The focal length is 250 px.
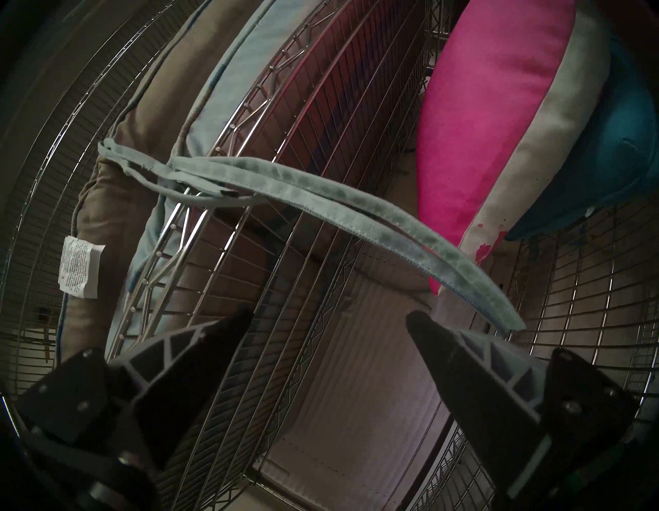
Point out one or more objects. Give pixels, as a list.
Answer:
- pale blue tie strap (356, 213)

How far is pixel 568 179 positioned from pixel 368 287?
20.50 inches

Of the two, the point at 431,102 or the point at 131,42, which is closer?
the point at 431,102

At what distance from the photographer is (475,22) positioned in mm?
176

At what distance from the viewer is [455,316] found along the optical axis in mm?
630

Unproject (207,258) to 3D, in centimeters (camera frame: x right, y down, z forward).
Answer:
(-9.6, 0.4, 19.4)

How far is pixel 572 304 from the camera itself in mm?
275

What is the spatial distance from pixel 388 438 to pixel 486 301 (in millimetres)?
695

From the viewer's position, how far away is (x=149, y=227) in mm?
209

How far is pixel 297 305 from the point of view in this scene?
41.5cm

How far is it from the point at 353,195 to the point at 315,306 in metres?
0.411

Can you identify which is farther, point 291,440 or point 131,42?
point 291,440

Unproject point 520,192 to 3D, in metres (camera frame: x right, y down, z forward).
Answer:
(0.186, -0.059, 0.223)

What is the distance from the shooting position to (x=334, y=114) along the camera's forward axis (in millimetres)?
289

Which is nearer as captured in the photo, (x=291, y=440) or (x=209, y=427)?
(x=209, y=427)

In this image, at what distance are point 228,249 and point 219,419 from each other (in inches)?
9.71

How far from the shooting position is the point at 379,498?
575 millimetres

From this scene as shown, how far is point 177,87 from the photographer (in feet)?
0.818
